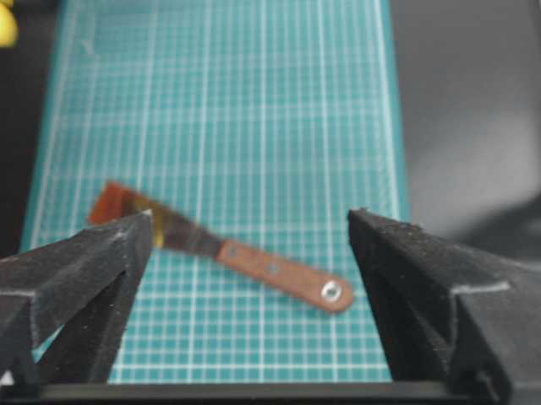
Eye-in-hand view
Point to the scraper. Answer: (x=254, y=257)
